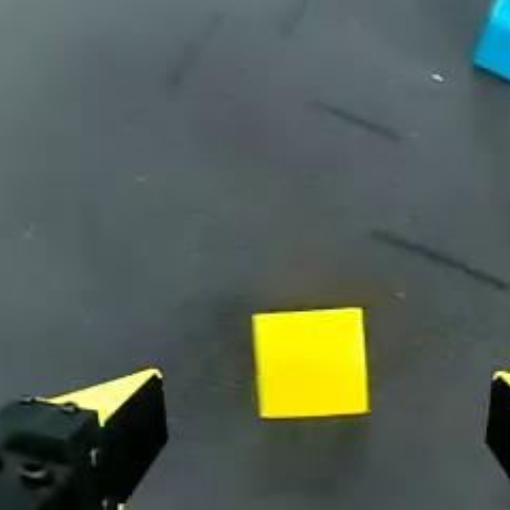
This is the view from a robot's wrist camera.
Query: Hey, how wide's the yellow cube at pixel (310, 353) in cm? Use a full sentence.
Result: Side to side, the width of the yellow cube at pixel (310, 353) is about 3.0 cm.
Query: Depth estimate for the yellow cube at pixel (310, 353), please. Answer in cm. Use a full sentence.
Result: The distance from the camera to the yellow cube at pixel (310, 353) is 12.1 cm.
